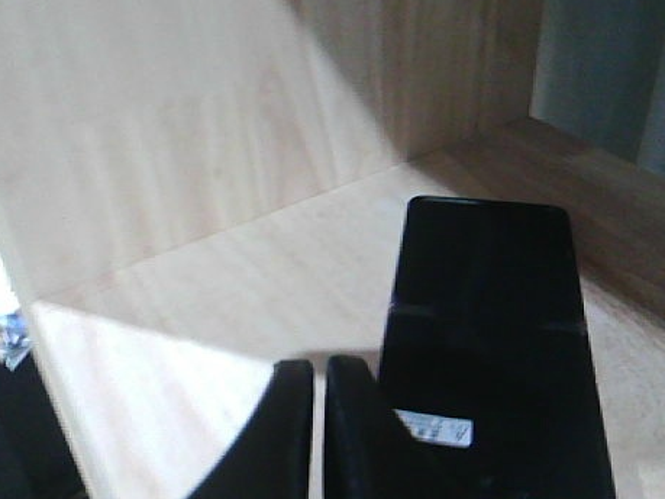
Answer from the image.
Is the camera closer to the surface at x=271, y=41 than to the surface at x=465, y=16?
[a] No
[b] Yes

b

Is the surface at x=277, y=434 out past 20 centimeters from the camera?
[a] No
[b] Yes

a

depth of the surface at x=341, y=153
[a] 36.9 centimeters
[b] 52.4 centimeters

a

